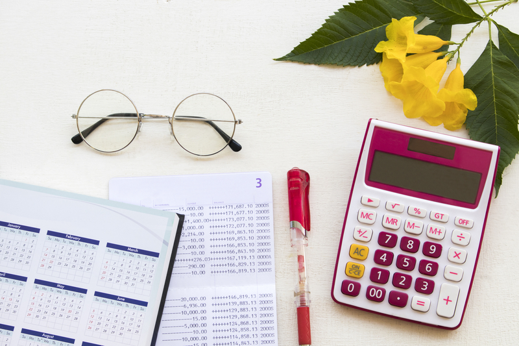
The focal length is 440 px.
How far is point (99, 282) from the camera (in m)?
0.322
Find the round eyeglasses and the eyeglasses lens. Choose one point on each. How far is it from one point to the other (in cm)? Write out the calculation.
Round eyeglasses: pixel (185, 123), depth ≈ 34.6 cm
Eyeglasses lens: pixel (108, 121), depth ≈ 34.8 cm
Difference in the image plane ≈ 6.2 cm
Depth difference = 34.8 - 34.6 = 0.2 cm
Distance = √(difference in the image plane² + depth difference²) = √(6.2² + 0.2²) = 6.2 cm
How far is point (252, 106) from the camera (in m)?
0.348
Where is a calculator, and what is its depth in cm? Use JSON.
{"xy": [415, 224], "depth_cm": 31.5}
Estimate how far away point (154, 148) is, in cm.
34.4
